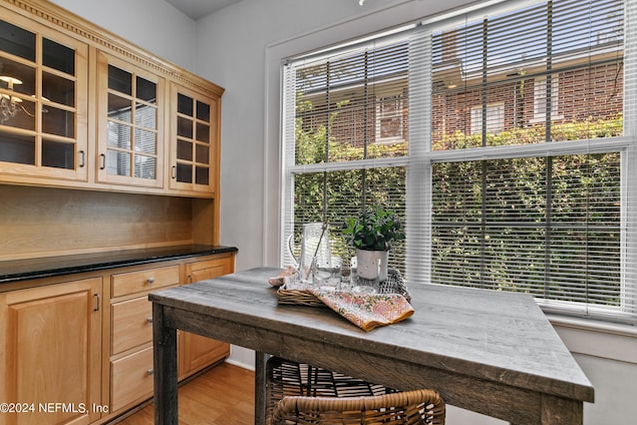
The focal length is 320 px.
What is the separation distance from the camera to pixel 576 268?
5.10ft

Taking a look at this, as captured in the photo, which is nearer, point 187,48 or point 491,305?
point 491,305

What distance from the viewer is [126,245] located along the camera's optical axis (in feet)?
7.98

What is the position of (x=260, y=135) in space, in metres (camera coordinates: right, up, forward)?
(-0.46, 0.61, 2.54)

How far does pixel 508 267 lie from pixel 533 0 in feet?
4.52

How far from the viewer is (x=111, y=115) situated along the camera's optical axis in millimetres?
1980

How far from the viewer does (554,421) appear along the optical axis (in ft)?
2.17

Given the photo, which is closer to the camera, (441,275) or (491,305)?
(491,305)

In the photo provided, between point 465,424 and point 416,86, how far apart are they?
192 cm

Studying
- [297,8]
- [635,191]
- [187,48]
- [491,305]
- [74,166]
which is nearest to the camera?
[491,305]

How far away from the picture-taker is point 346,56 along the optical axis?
221 cm

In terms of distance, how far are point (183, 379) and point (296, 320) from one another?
5.67 feet

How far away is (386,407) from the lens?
62cm

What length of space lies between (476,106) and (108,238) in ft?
8.42

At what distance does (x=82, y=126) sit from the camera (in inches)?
71.5

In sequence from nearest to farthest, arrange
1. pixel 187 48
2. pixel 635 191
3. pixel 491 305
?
1. pixel 491 305
2. pixel 635 191
3. pixel 187 48

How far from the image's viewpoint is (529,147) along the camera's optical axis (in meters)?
1.64

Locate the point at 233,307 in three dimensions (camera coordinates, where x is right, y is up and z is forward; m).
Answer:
(-0.29, -0.32, 1.08)

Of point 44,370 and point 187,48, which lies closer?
point 44,370

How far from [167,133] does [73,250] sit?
0.99 meters

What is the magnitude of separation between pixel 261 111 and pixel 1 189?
1658mm

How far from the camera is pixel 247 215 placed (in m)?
2.60

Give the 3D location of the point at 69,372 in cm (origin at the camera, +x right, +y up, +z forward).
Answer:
(-127, -81, 163)
